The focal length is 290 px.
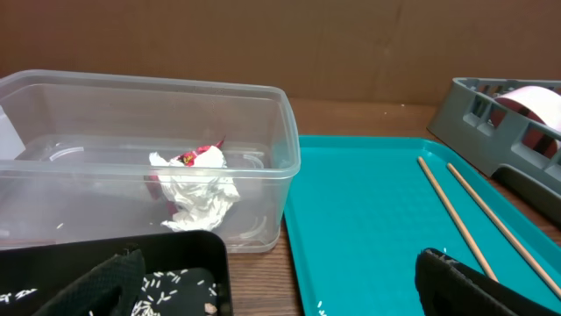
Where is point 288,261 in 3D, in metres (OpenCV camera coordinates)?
(0.007, 0.101, 0.281)

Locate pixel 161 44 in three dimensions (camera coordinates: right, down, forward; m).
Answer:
(-0.228, -0.218, 0.538)

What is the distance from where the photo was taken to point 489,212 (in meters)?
0.365

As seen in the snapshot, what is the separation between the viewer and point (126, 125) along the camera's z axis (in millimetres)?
379

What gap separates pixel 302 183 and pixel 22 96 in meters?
0.345

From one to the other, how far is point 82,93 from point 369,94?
0.532 m

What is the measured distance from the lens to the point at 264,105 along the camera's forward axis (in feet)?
1.215

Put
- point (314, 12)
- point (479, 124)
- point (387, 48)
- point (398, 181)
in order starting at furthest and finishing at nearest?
point (387, 48)
point (314, 12)
point (479, 124)
point (398, 181)

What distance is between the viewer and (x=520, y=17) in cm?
56.9

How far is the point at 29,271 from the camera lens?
222 millimetres

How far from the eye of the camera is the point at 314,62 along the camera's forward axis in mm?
584

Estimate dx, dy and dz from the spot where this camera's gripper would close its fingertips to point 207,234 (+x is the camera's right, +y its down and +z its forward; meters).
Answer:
(-0.063, 0.031, 0.148)

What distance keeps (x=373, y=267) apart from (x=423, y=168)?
0.215 metres

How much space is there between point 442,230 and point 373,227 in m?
0.084

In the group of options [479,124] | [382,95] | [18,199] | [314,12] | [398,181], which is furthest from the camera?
[382,95]

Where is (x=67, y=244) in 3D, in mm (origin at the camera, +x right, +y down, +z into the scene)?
(-167, 66, 220)

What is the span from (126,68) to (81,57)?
0.081 metres

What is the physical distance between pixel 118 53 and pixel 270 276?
20.22 inches

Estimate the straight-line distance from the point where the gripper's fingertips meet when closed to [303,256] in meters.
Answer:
0.201

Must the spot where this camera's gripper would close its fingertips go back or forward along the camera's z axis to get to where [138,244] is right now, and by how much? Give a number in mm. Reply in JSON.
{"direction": "forward", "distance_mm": 139}

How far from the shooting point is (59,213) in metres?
0.235

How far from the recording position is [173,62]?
0.559m

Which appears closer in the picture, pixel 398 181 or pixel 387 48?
pixel 398 181

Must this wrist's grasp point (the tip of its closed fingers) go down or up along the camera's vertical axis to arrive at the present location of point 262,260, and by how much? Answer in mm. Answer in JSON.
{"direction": "down", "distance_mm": 65}

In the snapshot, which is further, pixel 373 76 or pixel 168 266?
pixel 373 76

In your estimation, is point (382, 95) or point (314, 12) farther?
point (382, 95)

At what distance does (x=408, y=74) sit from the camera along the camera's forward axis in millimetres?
617
